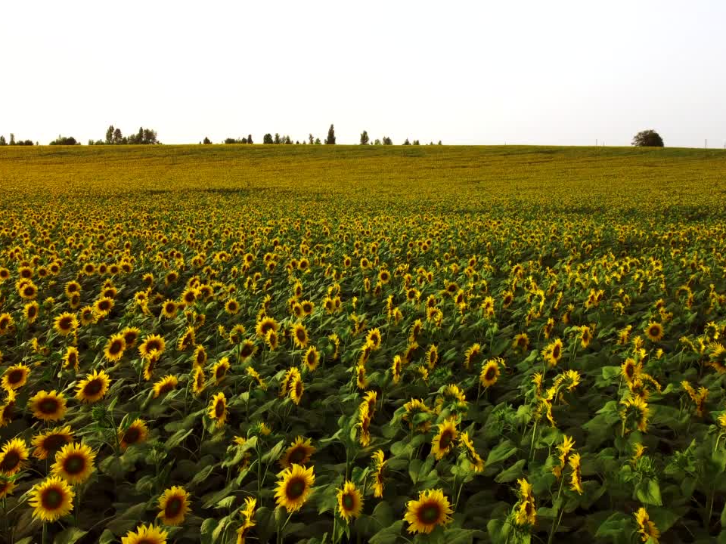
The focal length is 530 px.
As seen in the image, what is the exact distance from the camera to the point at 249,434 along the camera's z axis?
9.41ft

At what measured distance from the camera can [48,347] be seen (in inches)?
174

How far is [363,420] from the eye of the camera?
2725 mm

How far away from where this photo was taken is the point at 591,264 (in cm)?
818

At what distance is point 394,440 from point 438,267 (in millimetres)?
4853

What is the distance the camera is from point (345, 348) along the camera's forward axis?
15.2 ft

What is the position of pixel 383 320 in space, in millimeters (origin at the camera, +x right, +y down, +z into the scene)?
(215, 499, 5423)

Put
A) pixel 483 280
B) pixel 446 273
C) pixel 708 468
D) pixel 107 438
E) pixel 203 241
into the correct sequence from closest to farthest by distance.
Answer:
pixel 708 468
pixel 107 438
pixel 483 280
pixel 446 273
pixel 203 241

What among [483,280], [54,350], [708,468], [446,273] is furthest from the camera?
[446,273]

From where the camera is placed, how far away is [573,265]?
827 cm

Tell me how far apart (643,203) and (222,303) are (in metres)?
20.6

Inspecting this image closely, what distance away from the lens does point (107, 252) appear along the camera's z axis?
879 cm

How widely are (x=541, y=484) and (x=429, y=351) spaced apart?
177 cm

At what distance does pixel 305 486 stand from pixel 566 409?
6.50 ft

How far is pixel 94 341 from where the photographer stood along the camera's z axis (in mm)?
4719

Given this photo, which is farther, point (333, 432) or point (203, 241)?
point (203, 241)

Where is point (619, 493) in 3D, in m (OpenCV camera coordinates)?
(1.22, 1.05, 2.50)

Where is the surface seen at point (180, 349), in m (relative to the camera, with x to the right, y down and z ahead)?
(-1.51, 0.64, 4.42)

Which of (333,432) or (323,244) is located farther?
(323,244)

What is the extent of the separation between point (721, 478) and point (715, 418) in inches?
34.2

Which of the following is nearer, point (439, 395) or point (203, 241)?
point (439, 395)

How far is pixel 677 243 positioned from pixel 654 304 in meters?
6.39

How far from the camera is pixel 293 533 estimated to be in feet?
7.87
